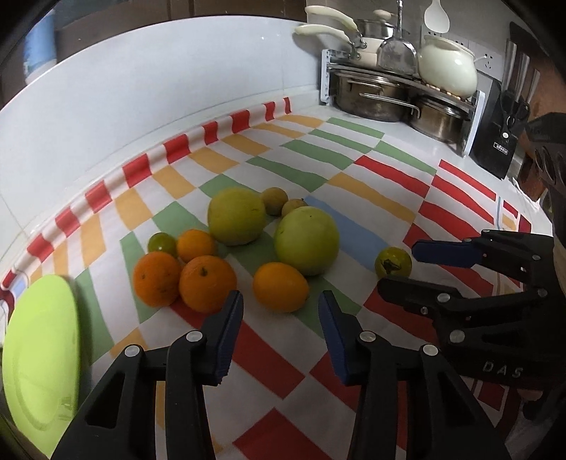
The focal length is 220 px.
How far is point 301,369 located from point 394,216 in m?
0.173

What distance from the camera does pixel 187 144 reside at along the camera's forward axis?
0.310m

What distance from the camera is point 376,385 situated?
5.0 centimetres

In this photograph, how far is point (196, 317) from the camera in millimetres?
144

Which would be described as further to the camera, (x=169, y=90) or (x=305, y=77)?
(x=305, y=77)

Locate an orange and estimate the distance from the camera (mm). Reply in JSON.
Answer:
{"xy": [280, 287], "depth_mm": 131}

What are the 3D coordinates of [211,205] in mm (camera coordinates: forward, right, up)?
(167, -56, 29)

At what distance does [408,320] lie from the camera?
0.133 m

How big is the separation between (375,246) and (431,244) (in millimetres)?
54

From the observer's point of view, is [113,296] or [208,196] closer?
[113,296]

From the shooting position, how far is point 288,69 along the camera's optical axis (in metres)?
0.387

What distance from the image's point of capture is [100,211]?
24.0cm

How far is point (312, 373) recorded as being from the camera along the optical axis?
11.6 centimetres

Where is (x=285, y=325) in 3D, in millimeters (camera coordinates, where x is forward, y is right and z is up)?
(139, 3, -57)

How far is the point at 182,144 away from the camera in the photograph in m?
0.302

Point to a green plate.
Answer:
[39, 357]

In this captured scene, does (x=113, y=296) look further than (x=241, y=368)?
Yes

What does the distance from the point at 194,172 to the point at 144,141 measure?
0.362ft

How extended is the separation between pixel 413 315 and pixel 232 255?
0.153 metres
